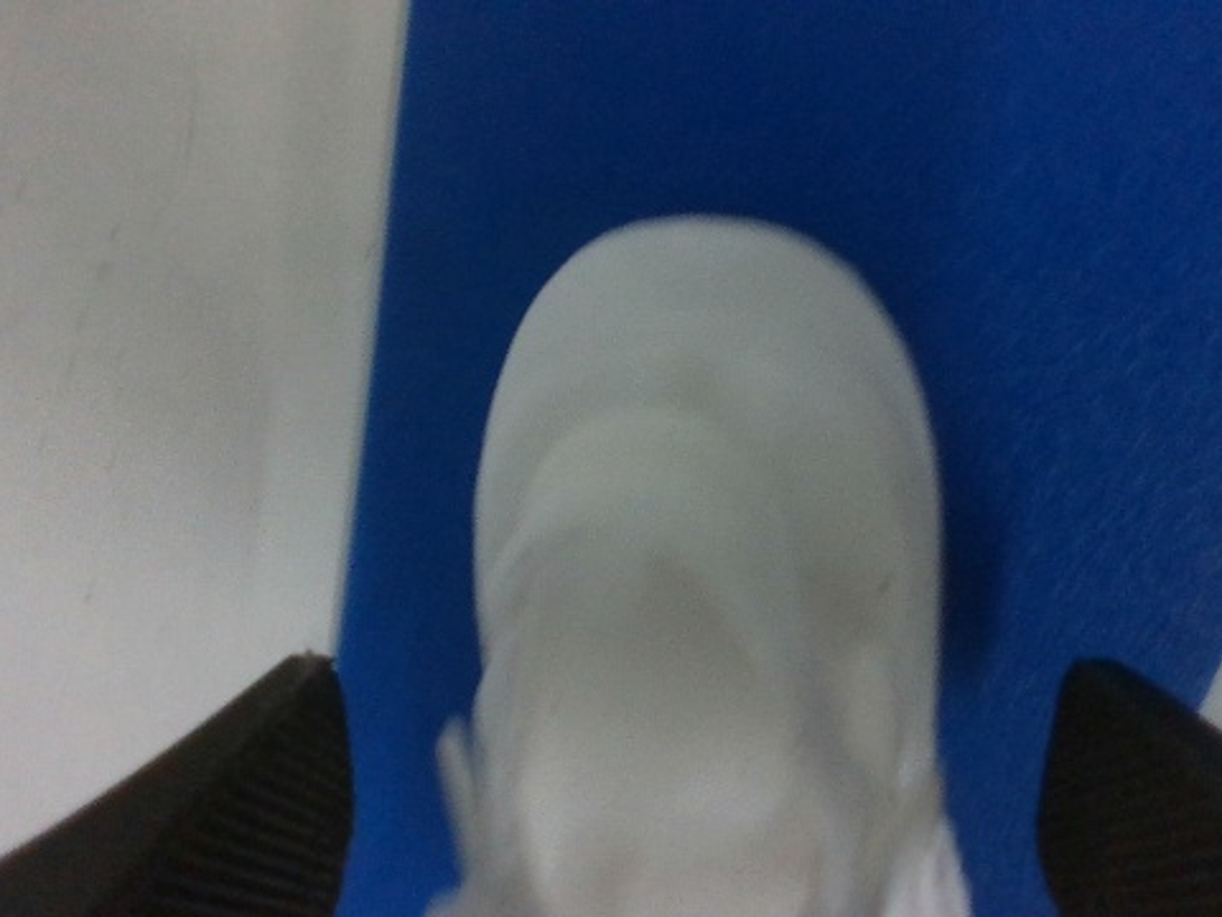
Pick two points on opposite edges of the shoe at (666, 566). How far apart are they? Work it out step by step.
True span ≈ 5.2 cm
Opposite edges: (474, 566), (940, 566)
Span in the image = 940 − 474 = 466 px
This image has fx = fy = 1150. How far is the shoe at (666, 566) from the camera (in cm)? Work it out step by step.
Depth = focal length × true span ÷ span in the image = 1150 × 5.2 ÷ 466 = 12.8 cm
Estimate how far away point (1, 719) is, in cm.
15.8
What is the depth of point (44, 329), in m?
0.142
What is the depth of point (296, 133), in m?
0.130
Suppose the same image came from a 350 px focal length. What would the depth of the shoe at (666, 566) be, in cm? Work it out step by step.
Depth = focal length × true span ÷ span in the image = 350 × 5.2 ÷ 466 = 3.9 cm
